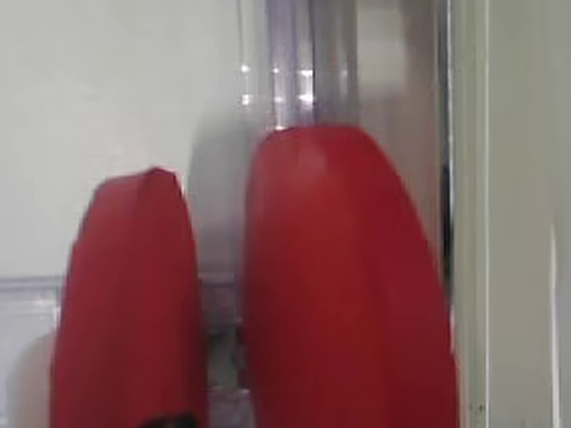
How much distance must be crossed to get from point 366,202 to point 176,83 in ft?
0.252

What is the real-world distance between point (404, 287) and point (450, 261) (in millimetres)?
77

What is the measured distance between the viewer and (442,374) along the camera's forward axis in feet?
0.390

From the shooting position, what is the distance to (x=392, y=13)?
0.190 metres

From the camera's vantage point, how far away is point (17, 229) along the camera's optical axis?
202 mm

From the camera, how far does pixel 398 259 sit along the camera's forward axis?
124 millimetres

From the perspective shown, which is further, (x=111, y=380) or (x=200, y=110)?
(x=200, y=110)

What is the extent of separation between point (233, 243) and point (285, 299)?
0.192ft

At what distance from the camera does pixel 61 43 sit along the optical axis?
0.642 feet

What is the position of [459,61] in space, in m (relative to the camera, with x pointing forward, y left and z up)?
(0.190, -0.034, 0.030)

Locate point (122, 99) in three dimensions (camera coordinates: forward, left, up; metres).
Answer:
(0.197, 0.031, 0.022)

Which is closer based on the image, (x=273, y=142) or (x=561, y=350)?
(x=273, y=142)

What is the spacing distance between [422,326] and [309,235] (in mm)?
24

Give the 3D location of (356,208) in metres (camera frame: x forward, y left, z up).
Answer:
(0.130, -0.009, 0.001)

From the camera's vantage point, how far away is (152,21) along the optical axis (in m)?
0.194

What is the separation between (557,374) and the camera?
20.0 centimetres

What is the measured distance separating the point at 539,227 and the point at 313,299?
7.8 centimetres

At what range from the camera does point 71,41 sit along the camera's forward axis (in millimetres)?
195

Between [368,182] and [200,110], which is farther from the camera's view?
[200,110]

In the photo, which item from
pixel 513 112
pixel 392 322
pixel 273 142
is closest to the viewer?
pixel 392 322

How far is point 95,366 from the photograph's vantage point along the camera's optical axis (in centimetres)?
12.8

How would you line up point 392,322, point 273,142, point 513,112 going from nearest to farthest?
point 392,322
point 273,142
point 513,112

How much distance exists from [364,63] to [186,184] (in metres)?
0.042
